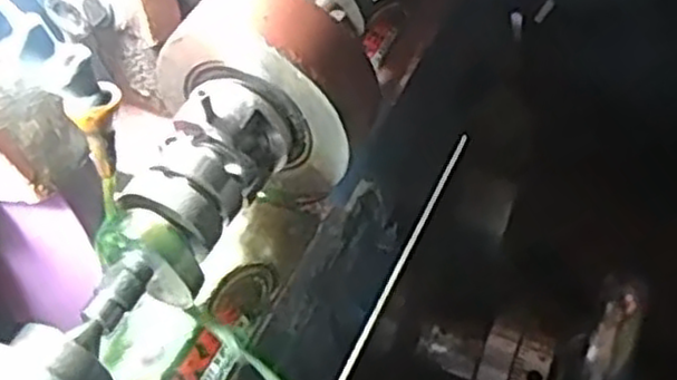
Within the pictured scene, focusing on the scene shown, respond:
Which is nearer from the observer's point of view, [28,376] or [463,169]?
[28,376]

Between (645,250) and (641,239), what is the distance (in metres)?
0.011

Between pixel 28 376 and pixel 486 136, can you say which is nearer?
pixel 28 376

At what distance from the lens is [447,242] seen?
83.8cm

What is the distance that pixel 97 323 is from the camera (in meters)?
0.250

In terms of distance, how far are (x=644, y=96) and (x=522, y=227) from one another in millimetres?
171

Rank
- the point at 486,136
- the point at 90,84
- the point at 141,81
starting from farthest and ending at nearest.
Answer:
the point at 486,136, the point at 141,81, the point at 90,84

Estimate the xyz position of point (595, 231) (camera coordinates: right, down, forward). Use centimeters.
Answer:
(24.2, 3.6, 81.6)

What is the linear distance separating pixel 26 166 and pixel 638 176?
687 mm

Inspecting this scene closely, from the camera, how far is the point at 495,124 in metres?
0.831

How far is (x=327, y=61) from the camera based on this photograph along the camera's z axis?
0.912 feet

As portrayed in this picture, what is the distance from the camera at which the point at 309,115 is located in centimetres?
28.9

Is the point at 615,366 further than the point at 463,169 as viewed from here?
No

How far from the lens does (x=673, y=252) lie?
0.799 metres

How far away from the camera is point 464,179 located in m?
0.839

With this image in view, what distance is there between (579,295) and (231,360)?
590 mm

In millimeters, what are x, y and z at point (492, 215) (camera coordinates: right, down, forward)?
(150, 22, 834)

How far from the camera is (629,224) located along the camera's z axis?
0.808 metres

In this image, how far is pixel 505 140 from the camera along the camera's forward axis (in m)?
0.834

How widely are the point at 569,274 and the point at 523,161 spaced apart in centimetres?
11.5

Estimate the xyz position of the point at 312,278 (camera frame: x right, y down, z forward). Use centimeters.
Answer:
(-1.1, 3.3, 32.6)

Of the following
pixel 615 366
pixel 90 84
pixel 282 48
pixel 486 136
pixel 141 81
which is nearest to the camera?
pixel 90 84

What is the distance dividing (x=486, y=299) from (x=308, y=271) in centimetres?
53.7
